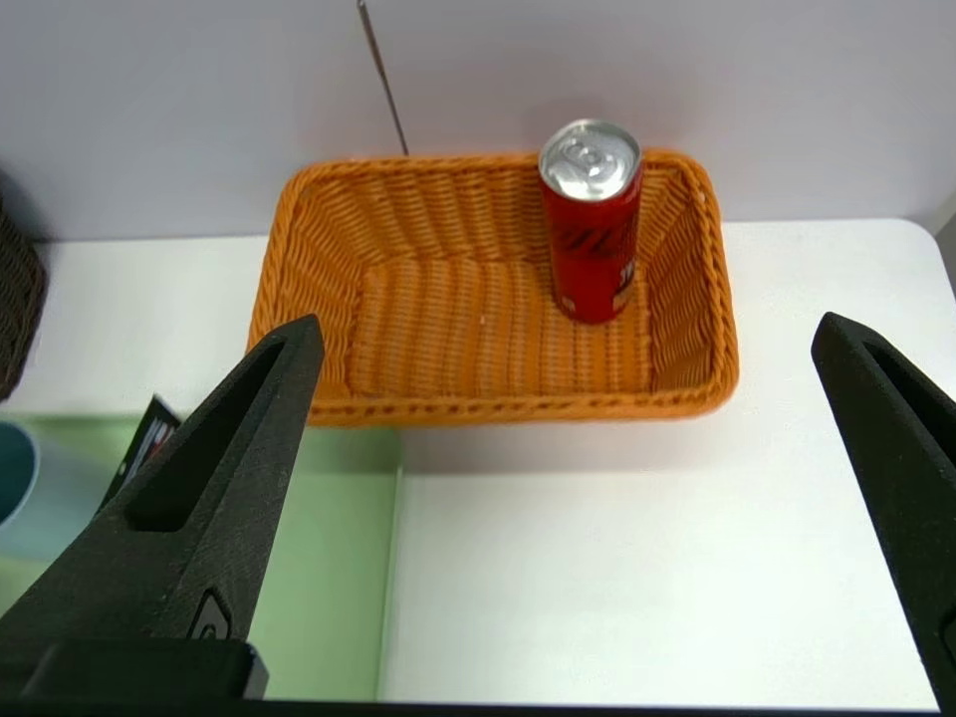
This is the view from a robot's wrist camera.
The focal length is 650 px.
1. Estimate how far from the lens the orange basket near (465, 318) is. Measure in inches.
about 19.2 inches
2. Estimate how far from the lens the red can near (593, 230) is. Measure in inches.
about 14.2 inches
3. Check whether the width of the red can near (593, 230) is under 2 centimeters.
nope
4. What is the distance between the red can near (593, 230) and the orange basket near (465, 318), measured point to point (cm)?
about 15.5 centimeters
